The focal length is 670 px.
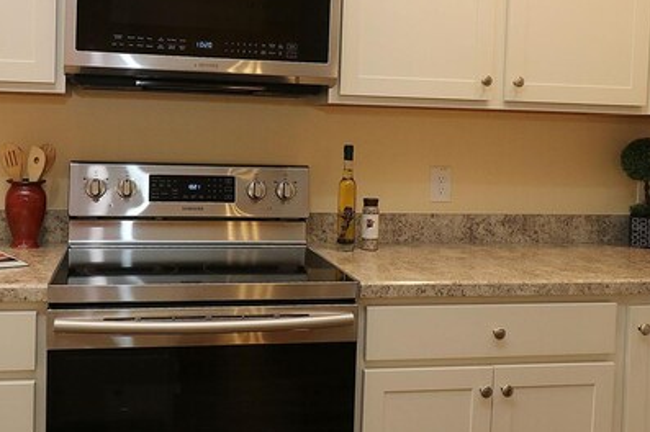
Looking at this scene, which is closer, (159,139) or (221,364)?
(221,364)

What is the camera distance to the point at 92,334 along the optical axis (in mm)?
1509

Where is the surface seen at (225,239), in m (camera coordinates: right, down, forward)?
(-0.32, 0.07, 2.10)

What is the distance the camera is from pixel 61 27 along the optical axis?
174cm

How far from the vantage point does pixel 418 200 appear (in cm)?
239

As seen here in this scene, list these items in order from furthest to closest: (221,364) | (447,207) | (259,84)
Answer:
(447,207)
(259,84)
(221,364)

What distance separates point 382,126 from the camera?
2.33 m

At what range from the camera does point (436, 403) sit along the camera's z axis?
178 centimetres

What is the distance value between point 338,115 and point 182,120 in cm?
53

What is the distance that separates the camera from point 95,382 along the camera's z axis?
153 centimetres

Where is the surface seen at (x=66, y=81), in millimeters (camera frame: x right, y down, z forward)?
(-737, -384, 1818)

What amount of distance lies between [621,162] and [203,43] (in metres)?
1.59

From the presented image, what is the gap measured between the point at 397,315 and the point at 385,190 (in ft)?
2.32

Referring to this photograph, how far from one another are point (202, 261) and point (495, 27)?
1.14 meters

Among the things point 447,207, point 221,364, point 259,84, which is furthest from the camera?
point 447,207

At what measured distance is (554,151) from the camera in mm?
2508

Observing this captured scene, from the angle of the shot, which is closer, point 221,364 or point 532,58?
point 221,364

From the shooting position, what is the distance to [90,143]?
207 centimetres

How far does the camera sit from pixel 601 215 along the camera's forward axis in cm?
256

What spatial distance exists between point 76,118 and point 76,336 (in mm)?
832

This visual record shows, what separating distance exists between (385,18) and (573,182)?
104 cm

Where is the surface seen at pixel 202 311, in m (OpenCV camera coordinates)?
(-0.30, 0.23, 1.59)

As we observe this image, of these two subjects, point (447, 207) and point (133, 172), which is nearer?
point (133, 172)
